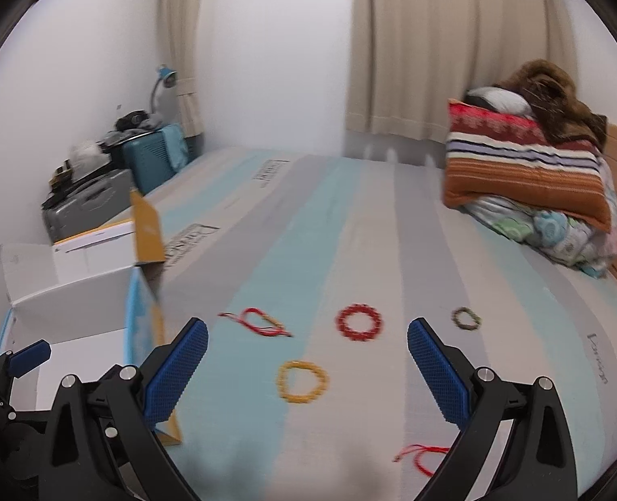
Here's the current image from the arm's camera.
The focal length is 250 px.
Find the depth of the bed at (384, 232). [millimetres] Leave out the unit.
651

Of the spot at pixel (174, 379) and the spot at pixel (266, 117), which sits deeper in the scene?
spot at pixel (266, 117)

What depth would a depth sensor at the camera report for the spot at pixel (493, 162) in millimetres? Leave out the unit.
621

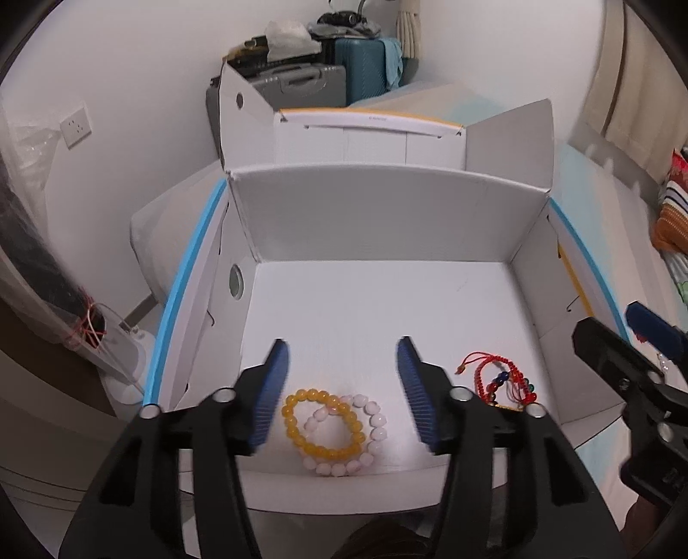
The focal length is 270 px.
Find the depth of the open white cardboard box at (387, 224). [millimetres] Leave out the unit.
264

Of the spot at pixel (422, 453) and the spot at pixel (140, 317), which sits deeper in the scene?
spot at pixel (140, 317)

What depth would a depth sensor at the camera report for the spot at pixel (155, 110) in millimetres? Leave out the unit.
532

